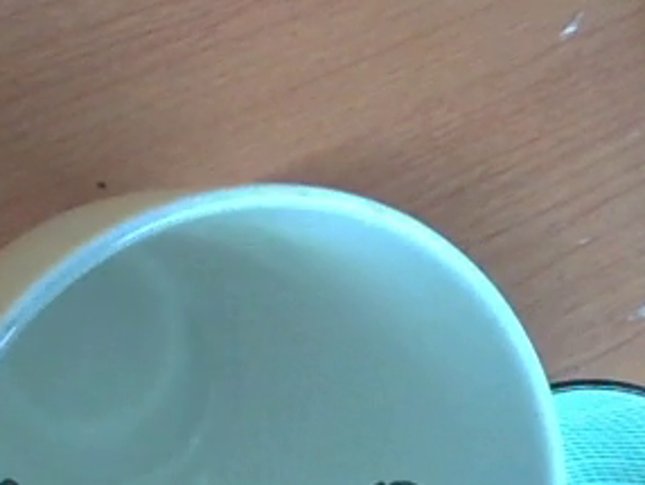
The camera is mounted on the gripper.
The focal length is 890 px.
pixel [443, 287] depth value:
11 centimeters
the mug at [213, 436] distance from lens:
19 centimeters
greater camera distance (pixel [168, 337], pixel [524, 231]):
pixel [524, 231]
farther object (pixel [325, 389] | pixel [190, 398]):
pixel [190, 398]
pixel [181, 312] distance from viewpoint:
19 centimeters
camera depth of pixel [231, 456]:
19 centimeters
